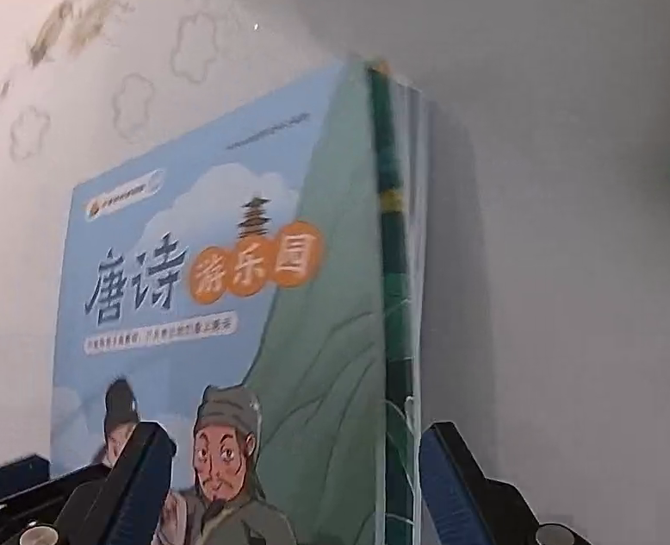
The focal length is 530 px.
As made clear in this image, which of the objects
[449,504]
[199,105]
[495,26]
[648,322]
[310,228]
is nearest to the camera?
[449,504]

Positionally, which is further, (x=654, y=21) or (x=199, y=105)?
(x=199, y=105)

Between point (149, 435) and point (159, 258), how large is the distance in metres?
0.10

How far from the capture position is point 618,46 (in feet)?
0.51

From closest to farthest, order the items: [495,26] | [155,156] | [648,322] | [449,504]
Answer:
[449,504]
[648,322]
[495,26]
[155,156]

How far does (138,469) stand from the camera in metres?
0.09

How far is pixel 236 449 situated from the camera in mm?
156

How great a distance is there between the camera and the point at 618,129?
5.90 inches

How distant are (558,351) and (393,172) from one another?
72mm

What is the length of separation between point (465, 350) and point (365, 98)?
85 mm

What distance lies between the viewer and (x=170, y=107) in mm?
285

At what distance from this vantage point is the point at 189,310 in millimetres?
182

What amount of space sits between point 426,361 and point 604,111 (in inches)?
4.01

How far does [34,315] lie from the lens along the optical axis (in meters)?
0.32

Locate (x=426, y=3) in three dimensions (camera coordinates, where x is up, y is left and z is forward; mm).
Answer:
(115, -41, 205)

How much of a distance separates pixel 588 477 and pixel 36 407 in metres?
0.30

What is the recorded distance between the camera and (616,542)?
120mm

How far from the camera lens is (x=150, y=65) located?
31.3cm

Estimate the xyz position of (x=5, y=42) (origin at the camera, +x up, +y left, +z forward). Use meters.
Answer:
(0.673, 0.920, 1.198)

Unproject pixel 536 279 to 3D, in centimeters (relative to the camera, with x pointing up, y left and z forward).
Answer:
(-0.2, -6.2, 15.4)

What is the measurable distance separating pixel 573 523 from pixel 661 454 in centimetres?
3.2

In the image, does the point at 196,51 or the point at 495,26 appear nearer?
the point at 495,26

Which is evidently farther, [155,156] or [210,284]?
[155,156]
